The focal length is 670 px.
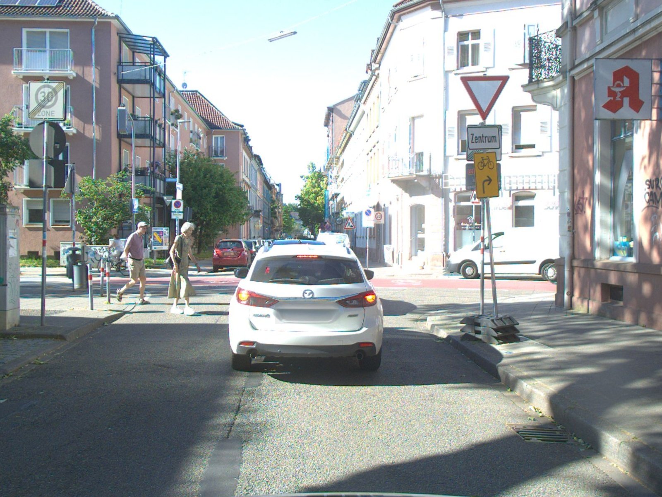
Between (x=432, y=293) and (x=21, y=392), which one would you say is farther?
(x=432, y=293)

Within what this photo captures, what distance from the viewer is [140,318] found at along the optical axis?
12749 mm

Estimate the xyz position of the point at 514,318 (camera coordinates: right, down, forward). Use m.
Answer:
(3.19, 1.16, 11.70)

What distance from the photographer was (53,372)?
802cm

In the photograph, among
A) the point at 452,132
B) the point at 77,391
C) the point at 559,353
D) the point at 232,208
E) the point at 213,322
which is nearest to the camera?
the point at 77,391

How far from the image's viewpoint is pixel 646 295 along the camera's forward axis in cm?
1002

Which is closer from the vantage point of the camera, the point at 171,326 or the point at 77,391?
the point at 77,391

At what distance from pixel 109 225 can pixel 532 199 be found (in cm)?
1983

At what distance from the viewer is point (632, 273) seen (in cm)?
1040

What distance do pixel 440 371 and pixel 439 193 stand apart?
23742 mm

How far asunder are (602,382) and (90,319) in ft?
28.8

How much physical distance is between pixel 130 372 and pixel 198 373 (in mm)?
860

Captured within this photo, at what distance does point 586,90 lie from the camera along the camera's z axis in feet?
39.6

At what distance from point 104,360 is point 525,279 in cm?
1916

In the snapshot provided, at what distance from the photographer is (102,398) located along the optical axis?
661cm

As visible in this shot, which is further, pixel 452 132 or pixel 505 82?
pixel 452 132

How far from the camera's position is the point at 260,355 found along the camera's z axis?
23.8 ft

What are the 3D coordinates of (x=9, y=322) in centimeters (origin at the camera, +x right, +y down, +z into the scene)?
(-505, 110, 1044)

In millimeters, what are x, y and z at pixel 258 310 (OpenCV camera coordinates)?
(-780, 638, 7221)

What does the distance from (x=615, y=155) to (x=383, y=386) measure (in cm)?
694

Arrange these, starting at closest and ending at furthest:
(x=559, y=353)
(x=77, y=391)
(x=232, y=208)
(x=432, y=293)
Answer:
(x=77, y=391) < (x=559, y=353) < (x=432, y=293) < (x=232, y=208)

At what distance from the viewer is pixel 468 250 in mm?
25809

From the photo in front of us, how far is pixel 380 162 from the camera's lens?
137 feet
